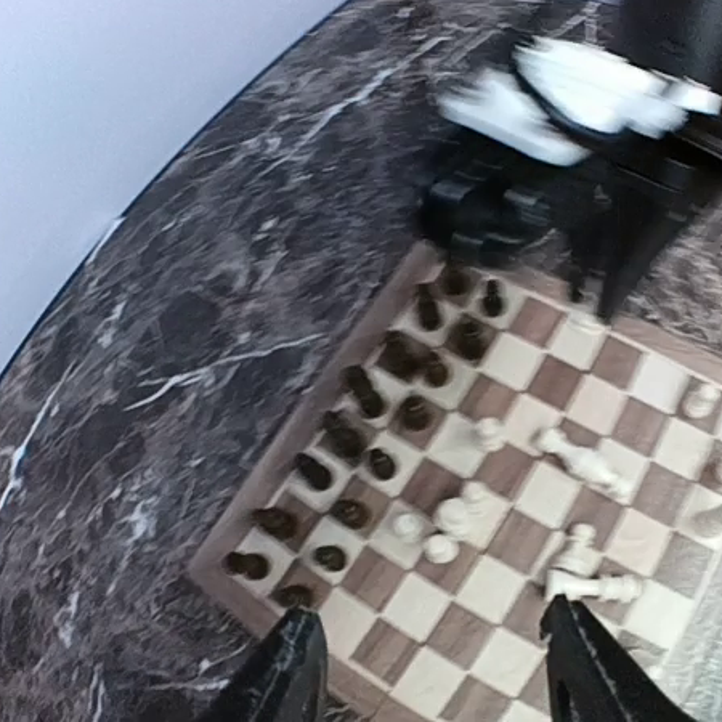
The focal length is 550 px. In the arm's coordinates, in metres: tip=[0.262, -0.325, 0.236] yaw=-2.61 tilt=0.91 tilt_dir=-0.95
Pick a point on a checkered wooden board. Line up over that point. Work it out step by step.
Checkered wooden board: pixel (440, 640)
Going straight down, the gripper lands at: (480, 613)
Gap right in the picture ≈ -0.021 m
Gap up in the picture ≈ -0.014 m
Picture right, in the arm's axes = (cos(yaw), sin(yaw)) = (cos(-2.61), sin(-2.61)) = (-0.862, -0.507)
Picture up, in the arm's axes = (-sin(yaw), cos(yaw)) = (0.507, -0.862)
Move = gap right * picture right + gap up * picture up = -0.021 * (-0.862, -0.507) + (-0.014) * (0.507, -0.862) = (0.011, 0.023) m
New position = tip + move = (0.262, -0.325) + (0.011, 0.023) = (0.273, -0.302) m
Distance to move = sqrt(0.011^2 + 0.023^2) = 0.025 m
Lined up to begin with (within 0.02 m)? 0.025 >= 0.02, so no
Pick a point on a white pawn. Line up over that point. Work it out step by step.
White pawn: pixel (578, 557)
Going straight down, the gripper lands at: (480, 613)
Gap right in the picture ≈ 0.053 m
Gap up in the picture ≈ 0.027 m
Picture right, in the arm's axes = (cos(yaw), sin(yaw)) = (cos(-2.61), sin(-2.61)) = (-0.862, -0.507)
Picture up, in the arm's axes = (-sin(yaw), cos(yaw)) = (0.507, -0.862)
Move = gap right * picture right + gap up * picture up = 0.053 * (-0.862, -0.507) + 0.027 * (0.507, -0.862) = (-0.032, -0.050) m
New position = tip + move = (0.262, -0.325) + (-0.032, -0.050) = (0.230, -0.375) m
Distance to move = sqrt((-0.032)^2 + (-0.050)^2) = 0.059 m
Lined up to begin with (within 0.02 m)? 0.059 >= 0.02, so no
